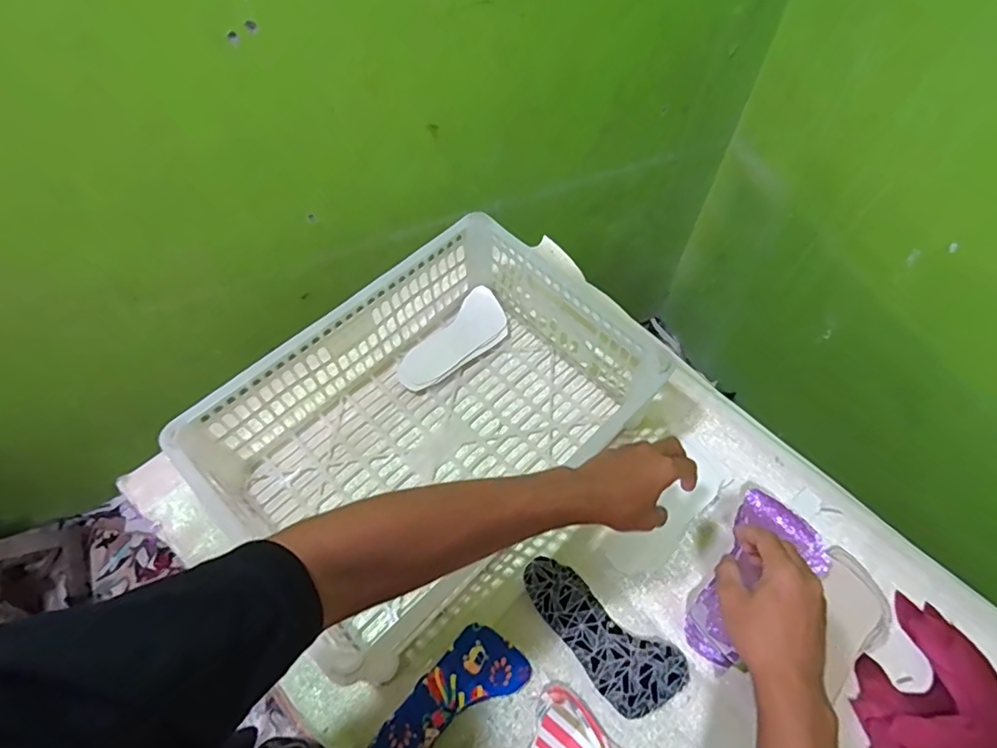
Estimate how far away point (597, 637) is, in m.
0.57
